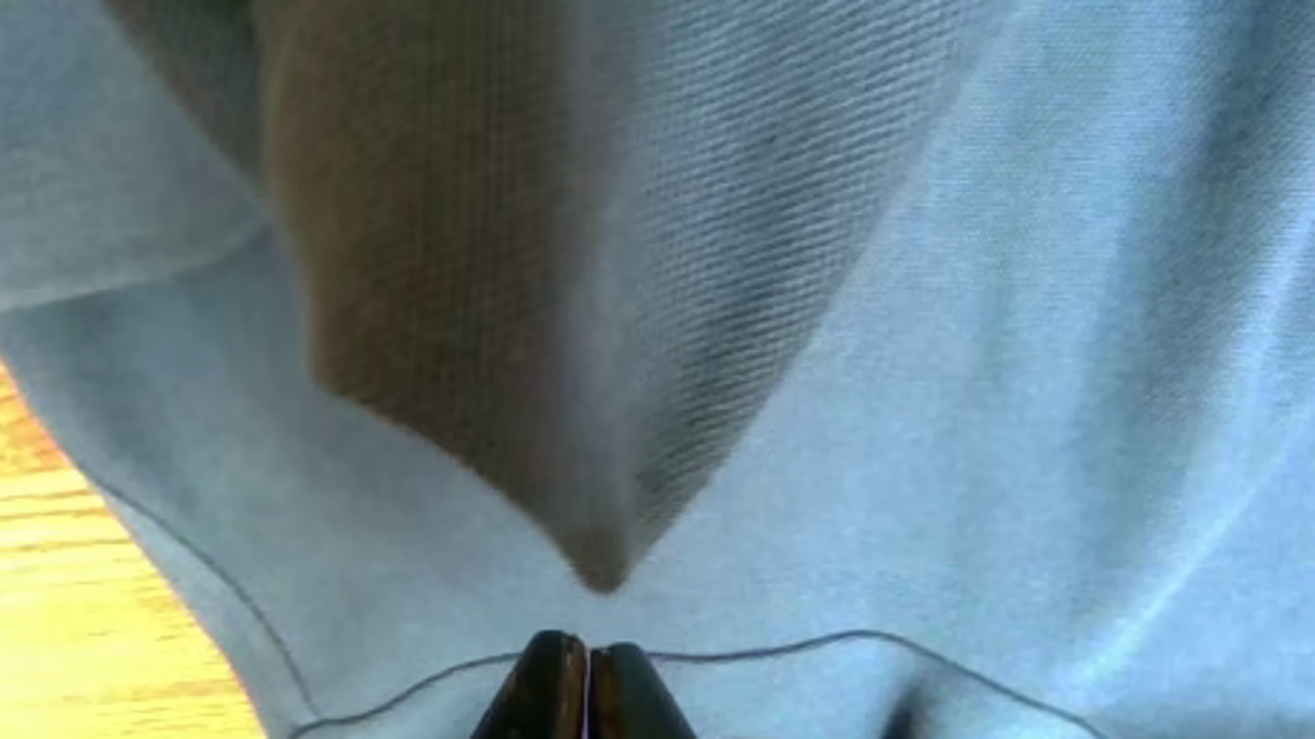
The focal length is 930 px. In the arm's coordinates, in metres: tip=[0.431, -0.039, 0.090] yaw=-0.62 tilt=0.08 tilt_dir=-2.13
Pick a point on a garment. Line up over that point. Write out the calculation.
Garment: pixel (757, 250)
Where the gripper would land: (586, 491)
Offset right in the image ≈ 0.022 m
Offset up in the image ≈ 0.026 m
Image right, in the arm's axes = (cos(yaw), sin(yaw)) = (cos(-0.62), sin(-0.62)) = (0.814, -0.581)
Image up, in the arm's axes = (-sin(yaw), cos(yaw)) = (0.581, 0.814)
Move = offset right × image right + offset up × image up = 0.022 × (0.814, -0.581) + 0.026 × (0.581, 0.814) = (0.033, 0.008) m
Goal = tip + move = (0.431, -0.039) + (0.033, 0.008) = (0.464, -0.031) m
Length of the move = √(0.033² + 0.008²) = 0.034 m
Lined up before moving (within 0.02 m)? 0.034 ≥ 0.02, so no
